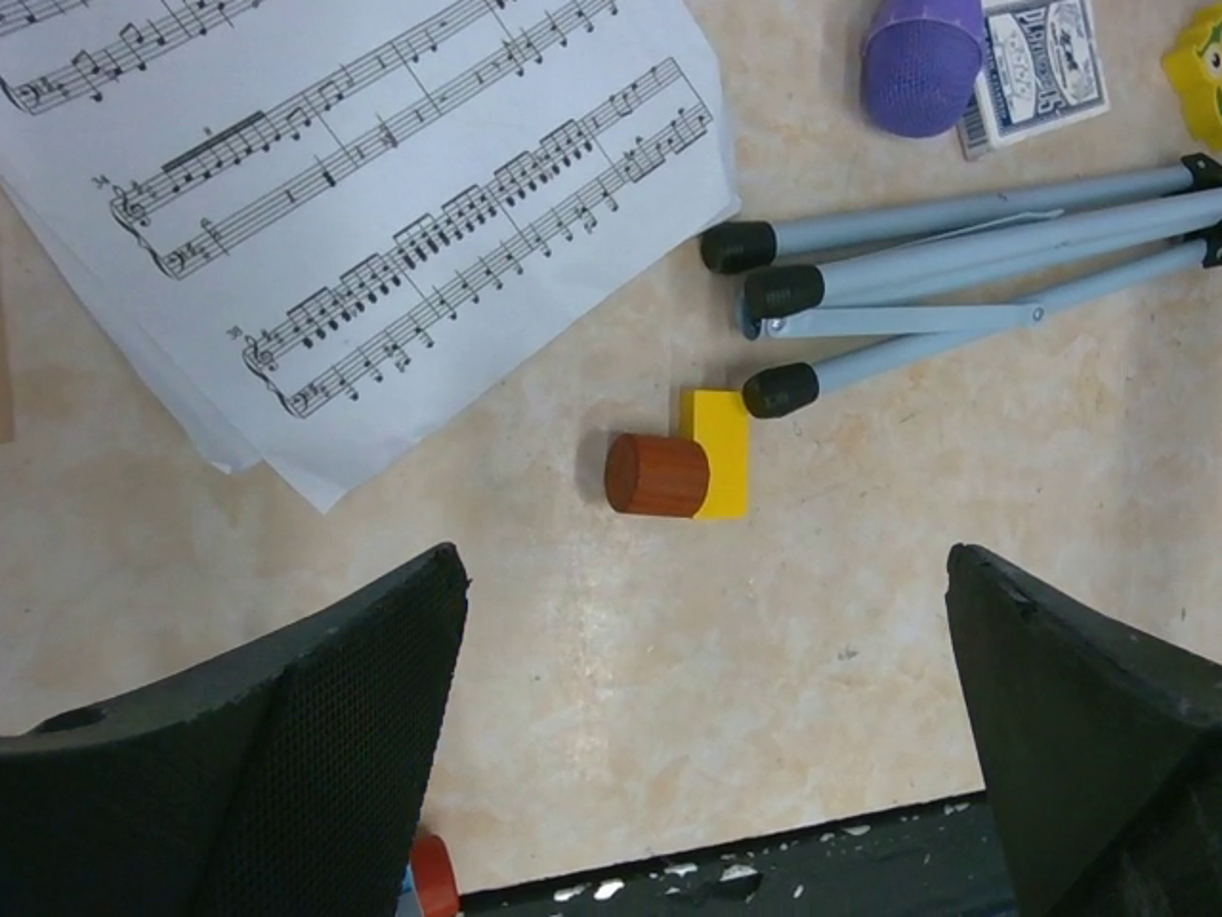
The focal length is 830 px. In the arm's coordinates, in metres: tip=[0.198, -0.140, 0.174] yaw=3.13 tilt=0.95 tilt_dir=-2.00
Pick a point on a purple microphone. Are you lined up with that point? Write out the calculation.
Purple microphone: pixel (921, 96)
Going straight down, the gripper lands at: (477, 502)
Error right in the image ≈ 0.169 m
Error up in the image ≈ 0.161 m
Image right, in the arm's axes = (cos(yaw), sin(yaw)) = (cos(3.13), sin(3.13)) = (-1.000, 0.012)
Image up, in the arm's axes = (-sin(yaw), cos(yaw)) = (-0.012, -1.000)
Move = error right * image right + error up * image up = 0.169 * (-1.000, 0.012) + 0.161 * (-0.012, -1.000) = (-0.171, -0.159) m
Goal = tip + move = (0.198, -0.140) + (-0.171, -0.159) = (0.027, -0.299) m
Length of the move = sqrt((-0.171)^2 + (-0.159)^2) = 0.233 m
Lined up (within 0.02 m)? 0.233 >= 0.02, so no
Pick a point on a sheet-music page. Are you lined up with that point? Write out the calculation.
Sheet-music page: pixel (340, 190)
Going straight down, the gripper lands at: (477, 502)
Error right in the image ≈ -0.044 m
Error up in the image ≈ 0.100 m
Image right, in the arm's axes = (cos(yaw), sin(yaw)) = (cos(3.13), sin(3.13)) = (-1.000, 0.012)
Image up, in the arm's axes = (-sin(yaw), cos(yaw)) = (-0.012, -1.000)
Move = error right * image right + error up * image up = -0.044 * (-1.000, 0.012) + 0.100 * (-0.012, -1.000) = (0.043, -0.101) m
Goal = tip + move = (0.198, -0.140) + (0.043, -0.101) = (0.241, -0.241) m
Length of the move = sqrt(0.043^2 + (-0.101)^2) = 0.110 m
Lined up (within 0.02 m)? 0.110 >= 0.02, so no
